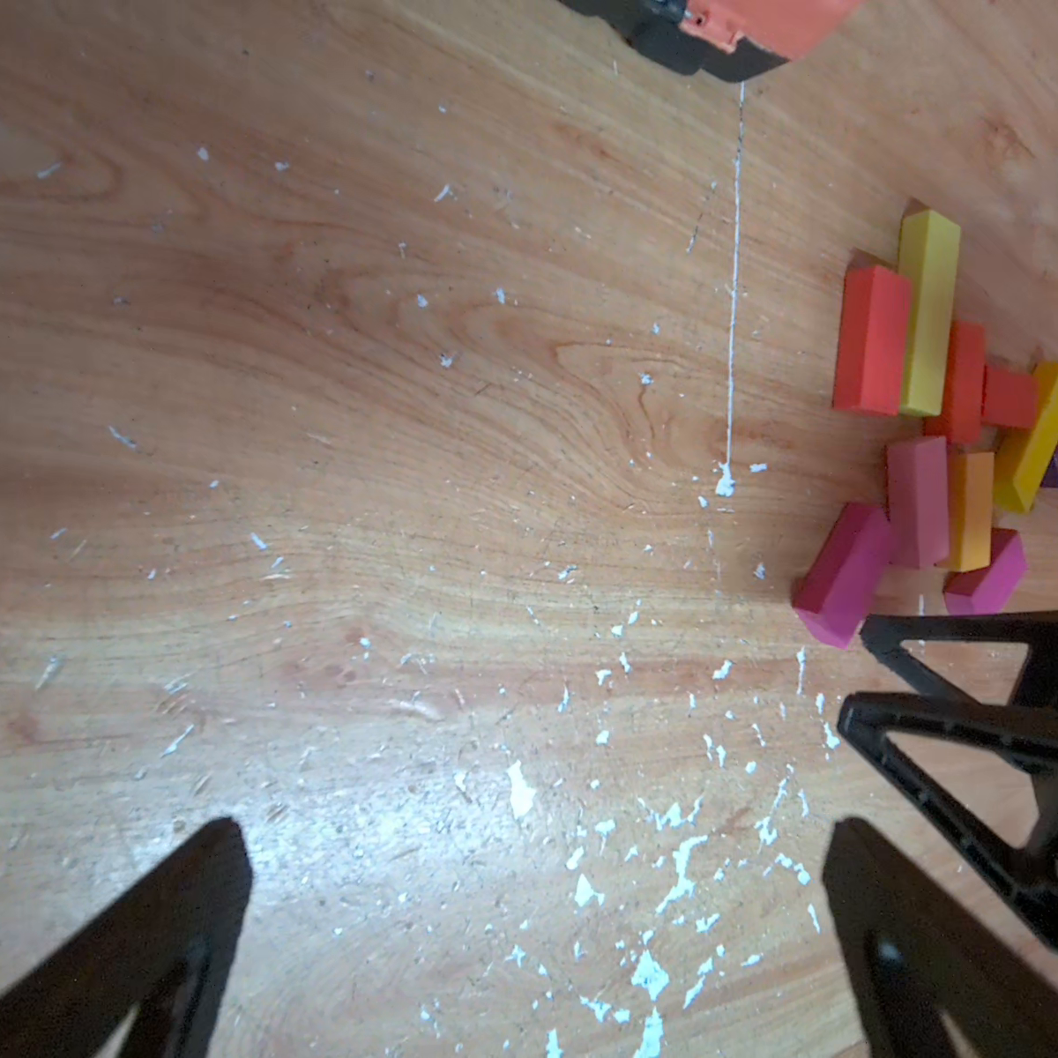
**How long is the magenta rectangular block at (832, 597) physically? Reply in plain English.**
2.6 in or so.

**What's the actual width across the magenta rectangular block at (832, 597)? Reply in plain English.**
About 1.2 in.

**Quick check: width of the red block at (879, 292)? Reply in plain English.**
1.3 in wide.

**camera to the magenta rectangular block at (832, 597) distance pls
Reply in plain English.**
That's 10.5 in.

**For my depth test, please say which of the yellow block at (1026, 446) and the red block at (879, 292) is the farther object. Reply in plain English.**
I'd go with the yellow block.

